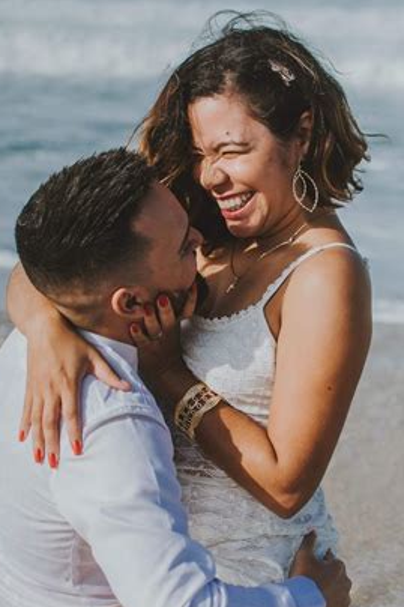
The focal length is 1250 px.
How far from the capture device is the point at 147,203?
8.74 feet

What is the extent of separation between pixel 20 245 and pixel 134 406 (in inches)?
18.3

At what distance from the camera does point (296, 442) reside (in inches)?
112

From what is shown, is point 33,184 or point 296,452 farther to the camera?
point 33,184

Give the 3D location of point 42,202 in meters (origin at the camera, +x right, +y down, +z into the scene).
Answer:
(-0.33, -0.21, 2.62)

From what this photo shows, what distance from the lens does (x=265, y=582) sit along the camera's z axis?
2.94 metres

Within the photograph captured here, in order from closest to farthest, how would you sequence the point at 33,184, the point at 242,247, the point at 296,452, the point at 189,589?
the point at 189,589, the point at 296,452, the point at 242,247, the point at 33,184

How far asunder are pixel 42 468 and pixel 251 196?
1.02 m

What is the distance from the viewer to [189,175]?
3.39 metres

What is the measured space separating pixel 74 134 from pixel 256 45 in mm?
13080

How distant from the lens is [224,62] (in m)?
3.25

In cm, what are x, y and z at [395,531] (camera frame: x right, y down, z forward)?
(73, 86, 469)

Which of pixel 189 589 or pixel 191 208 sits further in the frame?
pixel 191 208

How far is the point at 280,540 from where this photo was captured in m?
3.00

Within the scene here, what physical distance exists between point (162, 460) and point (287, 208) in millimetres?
1060

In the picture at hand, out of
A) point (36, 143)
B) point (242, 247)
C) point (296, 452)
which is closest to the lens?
point (296, 452)

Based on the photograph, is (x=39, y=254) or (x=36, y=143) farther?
(x=36, y=143)

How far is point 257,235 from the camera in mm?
3353

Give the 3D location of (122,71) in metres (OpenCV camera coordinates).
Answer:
(-1.56, -4.55, 24.73)

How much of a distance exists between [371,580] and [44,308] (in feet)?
6.57

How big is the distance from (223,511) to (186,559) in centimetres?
70

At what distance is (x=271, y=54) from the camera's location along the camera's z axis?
10.6 ft

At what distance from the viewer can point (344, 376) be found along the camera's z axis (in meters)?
2.87
